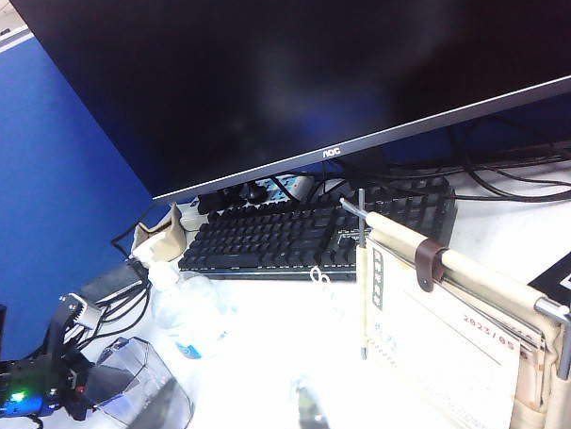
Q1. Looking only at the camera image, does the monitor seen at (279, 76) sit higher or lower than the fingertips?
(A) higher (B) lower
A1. A

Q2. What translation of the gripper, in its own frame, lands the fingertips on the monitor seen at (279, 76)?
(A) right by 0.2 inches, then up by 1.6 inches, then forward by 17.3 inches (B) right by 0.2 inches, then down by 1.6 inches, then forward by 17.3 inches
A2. B

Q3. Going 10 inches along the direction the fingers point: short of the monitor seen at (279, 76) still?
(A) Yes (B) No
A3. A

